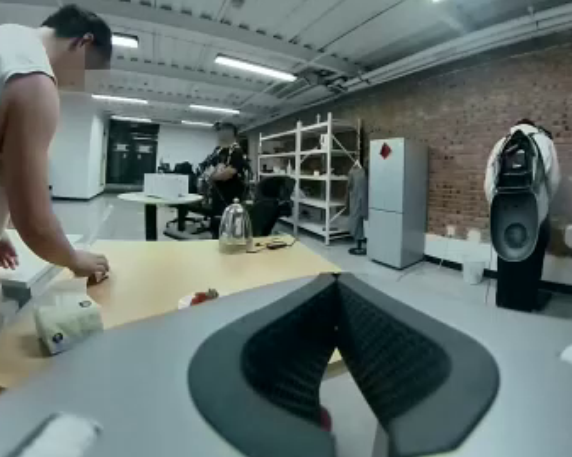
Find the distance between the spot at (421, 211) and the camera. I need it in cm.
279.3 centimetres
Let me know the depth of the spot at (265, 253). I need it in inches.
46.8 inches
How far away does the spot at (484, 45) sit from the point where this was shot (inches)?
63.5 inches
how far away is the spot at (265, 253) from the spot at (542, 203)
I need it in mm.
1697 millimetres
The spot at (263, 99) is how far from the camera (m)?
4.854 metres
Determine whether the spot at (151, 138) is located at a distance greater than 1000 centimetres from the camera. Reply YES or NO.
NO
